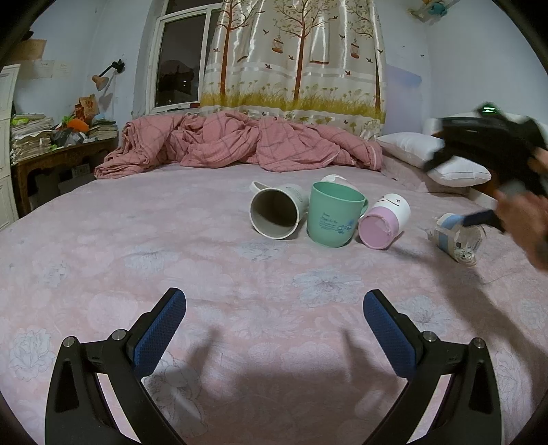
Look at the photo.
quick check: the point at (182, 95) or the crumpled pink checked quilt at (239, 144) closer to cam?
The crumpled pink checked quilt at (239, 144).
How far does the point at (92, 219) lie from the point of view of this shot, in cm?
34.8 cm.
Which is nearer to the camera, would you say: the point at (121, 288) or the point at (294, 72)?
The point at (121, 288).
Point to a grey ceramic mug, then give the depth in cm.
(275, 213), 38.7 cm
